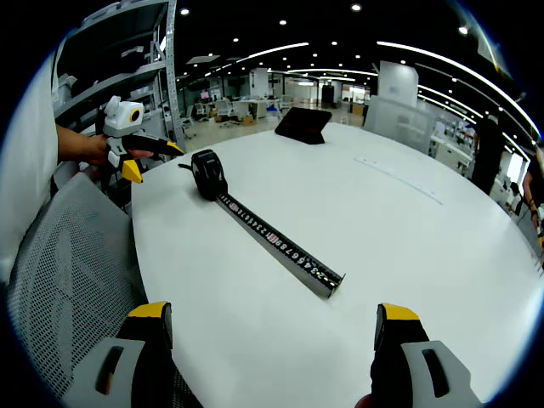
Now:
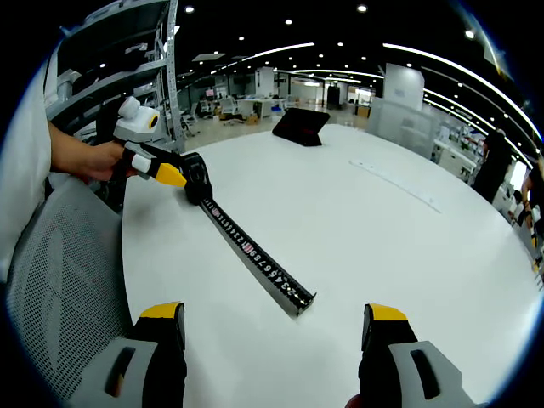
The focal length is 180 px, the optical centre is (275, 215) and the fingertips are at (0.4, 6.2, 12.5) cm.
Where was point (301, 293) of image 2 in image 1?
[330, 276]
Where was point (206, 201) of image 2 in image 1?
[221, 196]
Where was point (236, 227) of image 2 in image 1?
[258, 219]
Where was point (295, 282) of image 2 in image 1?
[323, 266]
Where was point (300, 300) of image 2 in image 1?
[330, 282]
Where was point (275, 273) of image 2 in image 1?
[303, 259]
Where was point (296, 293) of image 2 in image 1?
[325, 276]
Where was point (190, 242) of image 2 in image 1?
[209, 237]
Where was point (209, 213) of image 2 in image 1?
[227, 208]
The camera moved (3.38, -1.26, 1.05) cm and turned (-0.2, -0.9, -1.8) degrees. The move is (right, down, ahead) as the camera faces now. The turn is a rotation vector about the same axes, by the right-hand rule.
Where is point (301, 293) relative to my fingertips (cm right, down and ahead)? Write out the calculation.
Same point in image 1: (330, 276)
Lens distortion: too large to triangulate
Depth ≈ 16.9 cm
Right of the camera ≈ 2.6 cm
Down from the camera ≈ 7.9 cm
From the fingertips = (right, down, depth) - fingertips = (2.6, 7.9, 16.9) - (0.4, 6.2, 12.5) = (2.2, 1.7, 4.4) cm
Between the fingers? no
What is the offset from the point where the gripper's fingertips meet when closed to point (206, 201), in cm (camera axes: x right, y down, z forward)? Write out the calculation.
Same point in image 1: (221, 196)
Lens distortion: too large to triangulate
Depth ≈ 30.3 cm
Right of the camera ≈ -12.3 cm
Down from the camera ≈ -2.6 cm
From the fingertips = (right, down, depth) - fingertips = (-12.3, -2.6, 30.3) - (0.4, 6.2, 12.5) = (-12.7, -8.8, 17.8) cm
Between the fingers? no
